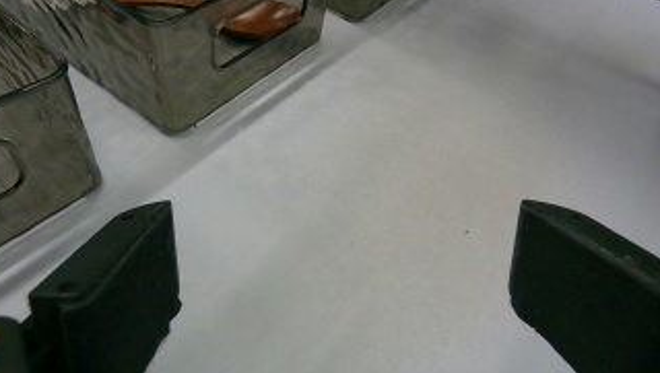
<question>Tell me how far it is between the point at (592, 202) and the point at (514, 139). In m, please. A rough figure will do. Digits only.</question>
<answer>0.06</answer>
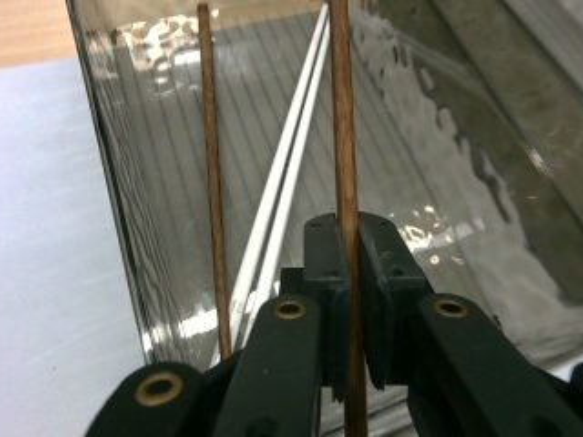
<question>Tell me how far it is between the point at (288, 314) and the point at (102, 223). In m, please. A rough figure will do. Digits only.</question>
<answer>0.16</answer>
